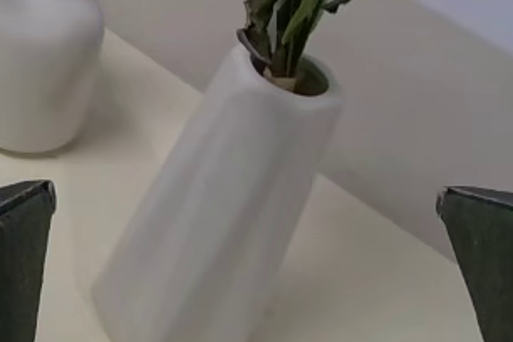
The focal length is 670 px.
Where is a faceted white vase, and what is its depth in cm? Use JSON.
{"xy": [183, 287], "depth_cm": 27.1}
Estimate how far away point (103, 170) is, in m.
0.394
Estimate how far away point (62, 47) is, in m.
0.343
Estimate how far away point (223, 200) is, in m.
0.254
